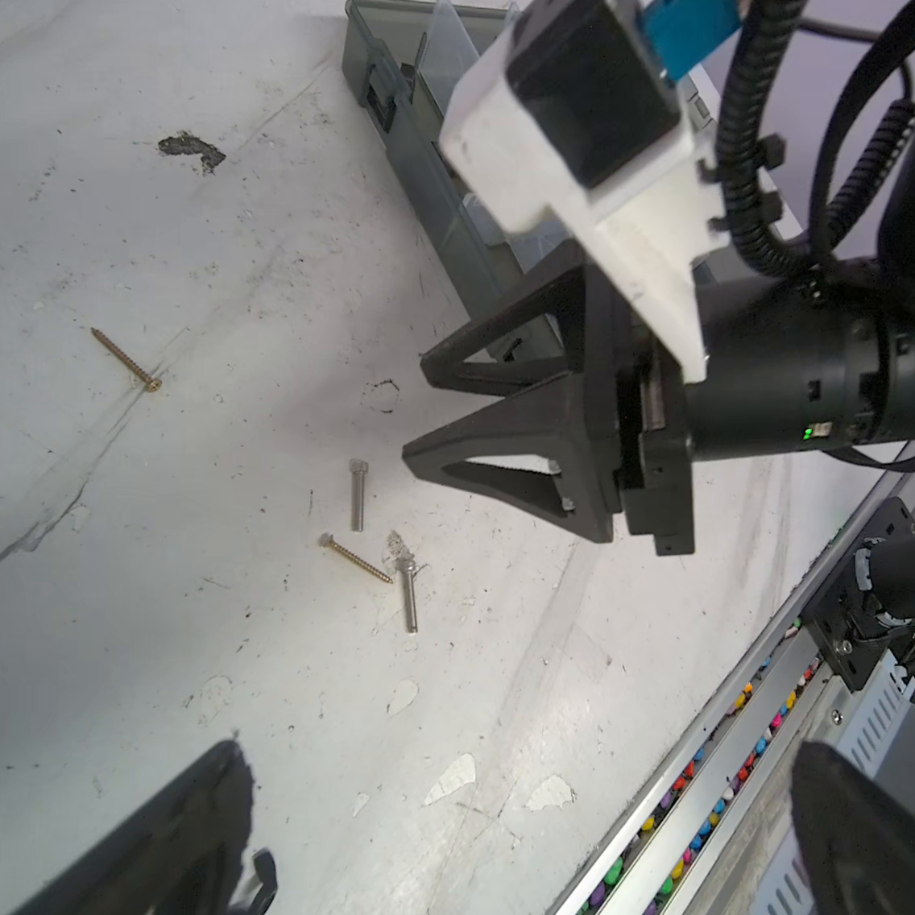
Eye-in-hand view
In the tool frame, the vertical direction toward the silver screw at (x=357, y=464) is down.
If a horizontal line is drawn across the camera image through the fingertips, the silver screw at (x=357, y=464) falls above it.
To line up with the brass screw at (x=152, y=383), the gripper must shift left.
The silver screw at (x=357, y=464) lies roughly 0.23 m from the fingertips.
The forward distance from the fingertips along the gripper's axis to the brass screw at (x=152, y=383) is 0.19 m.
